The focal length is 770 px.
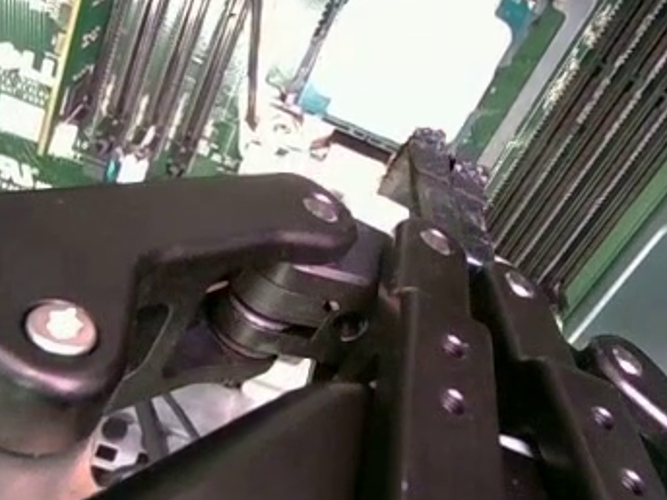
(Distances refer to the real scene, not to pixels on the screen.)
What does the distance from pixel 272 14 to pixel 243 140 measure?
3.9cm

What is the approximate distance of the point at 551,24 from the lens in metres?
0.201

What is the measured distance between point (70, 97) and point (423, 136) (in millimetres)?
96

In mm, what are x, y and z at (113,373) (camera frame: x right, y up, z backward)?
(-20, -11, -71)

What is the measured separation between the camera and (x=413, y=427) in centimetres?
7.5

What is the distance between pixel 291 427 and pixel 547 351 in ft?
0.154

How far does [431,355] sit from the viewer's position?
3.47 inches

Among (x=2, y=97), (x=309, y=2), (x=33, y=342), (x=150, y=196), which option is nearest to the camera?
(x=33, y=342)

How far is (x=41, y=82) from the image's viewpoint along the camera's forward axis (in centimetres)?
22.2

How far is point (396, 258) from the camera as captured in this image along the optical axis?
4.33 inches

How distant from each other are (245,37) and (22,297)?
0.490 feet

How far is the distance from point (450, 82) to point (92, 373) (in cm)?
15.6

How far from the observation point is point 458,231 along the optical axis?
0.131 metres

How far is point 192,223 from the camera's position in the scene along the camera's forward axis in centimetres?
9.5

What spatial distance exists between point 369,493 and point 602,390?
0.141 ft

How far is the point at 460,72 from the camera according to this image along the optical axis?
203 mm

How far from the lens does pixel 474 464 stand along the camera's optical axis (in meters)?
0.074

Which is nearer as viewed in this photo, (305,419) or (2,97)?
(305,419)

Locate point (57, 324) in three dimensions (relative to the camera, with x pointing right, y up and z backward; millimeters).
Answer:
(-25, -7, -71)

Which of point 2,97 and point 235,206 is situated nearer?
point 235,206

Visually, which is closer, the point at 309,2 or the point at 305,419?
the point at 305,419

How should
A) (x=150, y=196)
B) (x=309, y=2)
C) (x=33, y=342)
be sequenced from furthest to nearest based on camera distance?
(x=309, y=2) > (x=150, y=196) > (x=33, y=342)

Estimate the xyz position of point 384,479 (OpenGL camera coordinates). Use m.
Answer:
(0.005, -0.021, -0.069)
